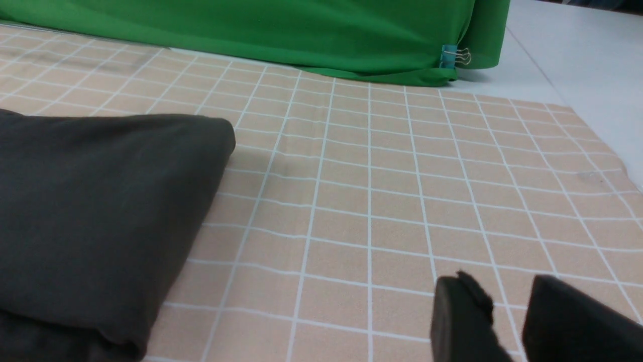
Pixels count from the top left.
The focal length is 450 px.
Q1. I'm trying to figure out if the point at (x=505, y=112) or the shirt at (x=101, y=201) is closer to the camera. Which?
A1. The shirt at (x=101, y=201)

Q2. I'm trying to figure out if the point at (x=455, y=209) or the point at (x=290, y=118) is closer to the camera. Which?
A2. The point at (x=455, y=209)

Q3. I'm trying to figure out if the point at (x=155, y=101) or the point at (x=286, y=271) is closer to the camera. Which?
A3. The point at (x=286, y=271)

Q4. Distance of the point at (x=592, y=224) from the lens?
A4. 16.4 inches

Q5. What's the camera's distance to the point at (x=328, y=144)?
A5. 18.7 inches

